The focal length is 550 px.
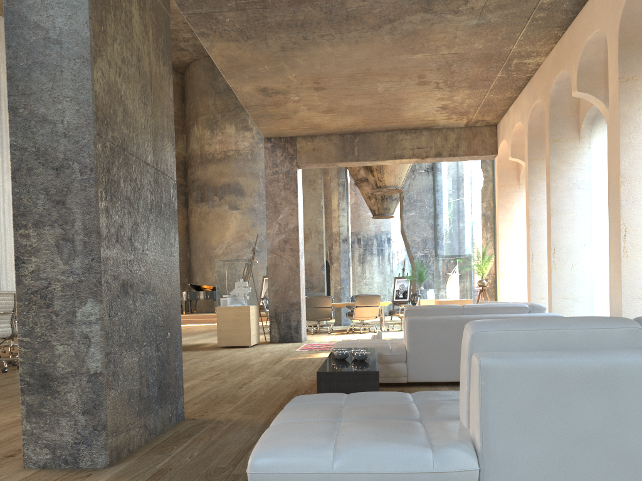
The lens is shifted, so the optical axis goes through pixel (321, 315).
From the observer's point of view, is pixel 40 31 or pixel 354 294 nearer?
pixel 40 31

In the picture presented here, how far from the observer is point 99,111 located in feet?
8.90

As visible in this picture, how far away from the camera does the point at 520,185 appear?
9966 mm

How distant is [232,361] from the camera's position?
24.2 feet

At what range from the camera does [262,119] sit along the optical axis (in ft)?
30.4

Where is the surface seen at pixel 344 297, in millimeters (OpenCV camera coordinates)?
(700, -529, 16399)

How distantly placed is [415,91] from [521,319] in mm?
7274

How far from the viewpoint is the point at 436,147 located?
32.9 feet

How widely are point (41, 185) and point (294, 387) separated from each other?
2924 mm

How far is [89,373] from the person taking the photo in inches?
106

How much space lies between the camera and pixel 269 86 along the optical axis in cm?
782

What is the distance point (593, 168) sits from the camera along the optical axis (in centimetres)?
2798

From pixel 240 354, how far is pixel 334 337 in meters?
3.42

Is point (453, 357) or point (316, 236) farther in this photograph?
point (316, 236)

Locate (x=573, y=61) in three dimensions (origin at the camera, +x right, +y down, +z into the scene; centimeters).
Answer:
(285, -286, 622)

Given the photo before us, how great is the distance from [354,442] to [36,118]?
7.37 feet

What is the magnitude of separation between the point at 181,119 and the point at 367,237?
10.5 meters

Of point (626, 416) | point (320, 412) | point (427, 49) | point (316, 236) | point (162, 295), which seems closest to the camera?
point (626, 416)

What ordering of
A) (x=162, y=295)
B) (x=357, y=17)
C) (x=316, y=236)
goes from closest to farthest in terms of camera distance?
1. (x=162, y=295)
2. (x=357, y=17)
3. (x=316, y=236)

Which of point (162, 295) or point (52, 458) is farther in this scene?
point (162, 295)

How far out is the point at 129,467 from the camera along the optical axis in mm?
2707

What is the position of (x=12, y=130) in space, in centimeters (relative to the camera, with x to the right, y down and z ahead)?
(-151, -90, 270)

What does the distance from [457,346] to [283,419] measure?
10.2ft
